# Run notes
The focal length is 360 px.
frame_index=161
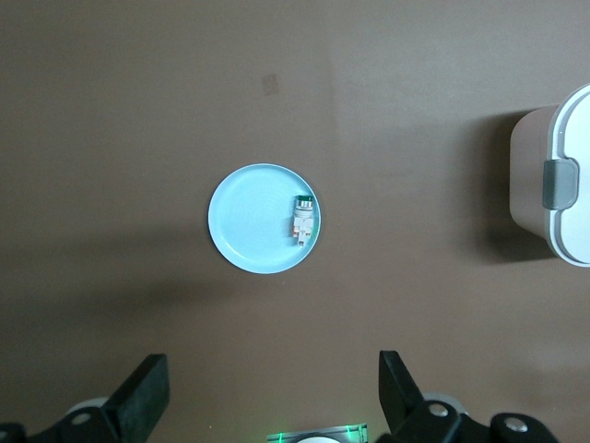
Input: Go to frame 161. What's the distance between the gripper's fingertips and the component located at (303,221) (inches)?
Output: 16.2 inches
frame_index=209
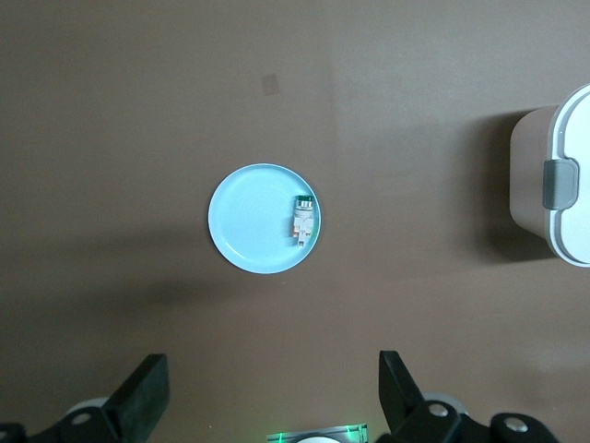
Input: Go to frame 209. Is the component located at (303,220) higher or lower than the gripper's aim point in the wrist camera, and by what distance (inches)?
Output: Up by 1.4 inches
